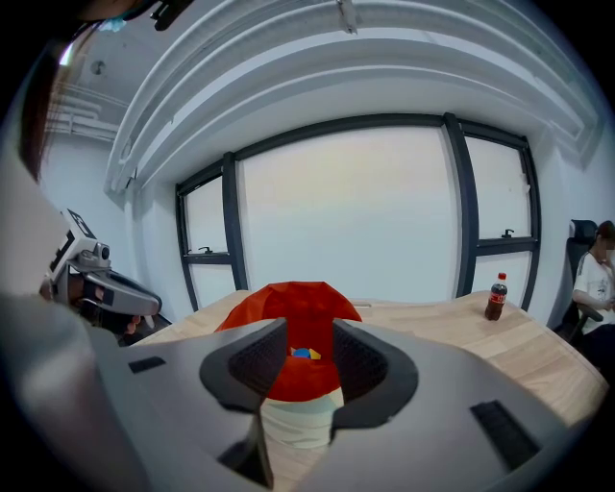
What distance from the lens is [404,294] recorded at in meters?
0.843

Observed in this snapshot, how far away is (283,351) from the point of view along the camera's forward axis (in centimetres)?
9.5

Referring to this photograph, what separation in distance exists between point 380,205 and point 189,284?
2.126m

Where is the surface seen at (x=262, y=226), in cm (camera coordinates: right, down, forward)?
(-36.3, -16.4, 109.3)

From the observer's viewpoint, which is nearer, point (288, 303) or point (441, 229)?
point (288, 303)

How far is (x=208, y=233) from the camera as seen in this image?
1.279 m

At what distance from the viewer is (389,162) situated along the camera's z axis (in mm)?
767

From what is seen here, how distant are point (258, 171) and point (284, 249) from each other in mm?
663

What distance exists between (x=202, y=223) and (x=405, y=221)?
5.791 feet

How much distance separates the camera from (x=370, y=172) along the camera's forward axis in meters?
0.813

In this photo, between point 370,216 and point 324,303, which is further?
point 370,216

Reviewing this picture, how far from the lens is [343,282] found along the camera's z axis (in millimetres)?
957

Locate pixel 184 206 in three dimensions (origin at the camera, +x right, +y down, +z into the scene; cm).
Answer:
(-147.1, -48.5, 135.7)

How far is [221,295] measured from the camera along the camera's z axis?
131.4cm

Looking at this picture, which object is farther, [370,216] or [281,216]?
[281,216]

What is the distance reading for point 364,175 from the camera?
2.711 feet

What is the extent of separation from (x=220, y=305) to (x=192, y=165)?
52.62 inches
